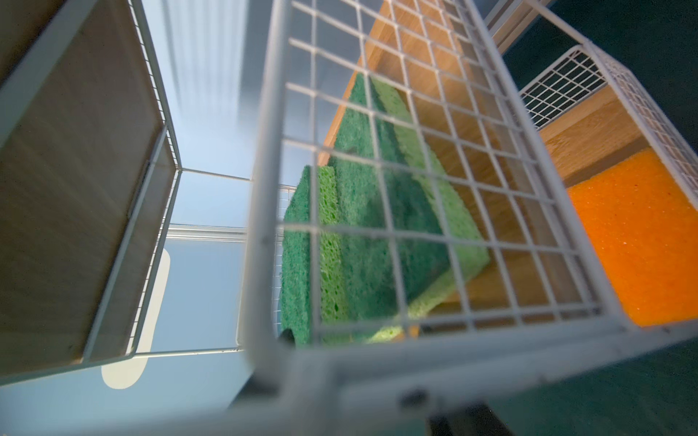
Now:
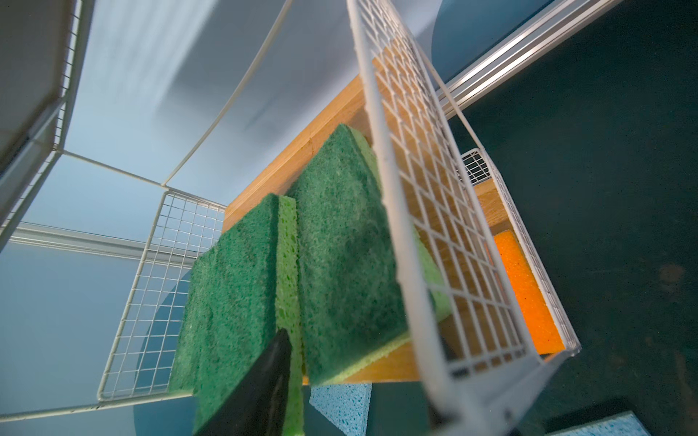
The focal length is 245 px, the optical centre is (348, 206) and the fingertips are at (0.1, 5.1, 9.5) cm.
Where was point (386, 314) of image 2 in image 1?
[402, 271]
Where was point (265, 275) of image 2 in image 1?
[306, 242]
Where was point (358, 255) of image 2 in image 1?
[379, 211]
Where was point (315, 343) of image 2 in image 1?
[354, 304]
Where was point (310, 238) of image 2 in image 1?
[345, 202]
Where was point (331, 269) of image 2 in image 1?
[360, 230]
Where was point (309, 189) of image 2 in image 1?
[341, 153]
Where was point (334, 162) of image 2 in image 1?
[355, 118]
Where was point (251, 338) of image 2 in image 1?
[301, 299]
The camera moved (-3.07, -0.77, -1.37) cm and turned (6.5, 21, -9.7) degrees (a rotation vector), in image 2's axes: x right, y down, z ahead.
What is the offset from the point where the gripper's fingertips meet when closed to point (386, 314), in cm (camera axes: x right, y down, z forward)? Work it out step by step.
Same point in image 1: (402, 271)
Lens distortion: small
Without the rotation = (402, 271) rotated by (-6.5, -21, 9.7) degrees = (297, 302)
Disparity in x = 297 - 386 = -89 px
Pixels from centre = 297 - 348 = -51 px
Depth = (focal length · move right - pixels from centre · move ahead) / disparity = (245 · (-3.07) - (-51) · (-1.37)) / (-89) = (-752.15 - 69.87) / (-89) = -822.02 / (-89) = 9.2 cm
Right of the camera ≈ 1.4 cm
Down from the camera ≈ 3.8 cm
From the fingertips = (right, down, depth) - fingertips = (1.4, 3.8, 9.2) - (0.1, 5.1, 9.5) = (1.3, -1.3, -0.3) cm
Between the fingers? maybe
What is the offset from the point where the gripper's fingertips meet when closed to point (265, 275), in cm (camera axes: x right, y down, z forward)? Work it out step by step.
Same point in image 1: (306, 242)
Lens distortion: small
Without the rotation = (306, 242) rotated by (-6.5, -21, 9.7) degrees = (191, 261)
Disparity in x = 191 - 265 = -74 px
Pixels from centre = 191 - 348 = -157 px
Depth = (focal length · move right - pixels from centre · move ahead) / disparity = (245 · (-3.07) - (-157) · (-1.37)) / (-74) = (-752.15 - 215.09) / (-74) = -967.24 / (-74) = 13.1 cm
Right of the camera ≈ -4.5 cm
Down from the camera ≈ 3.4 cm
From the fingertips = (right, down, depth) - fingertips = (-4.5, 3.4, 13.1) - (0.1, 5.1, 9.5) = (-4.6, -1.7, 3.6) cm
Between the fingers? no
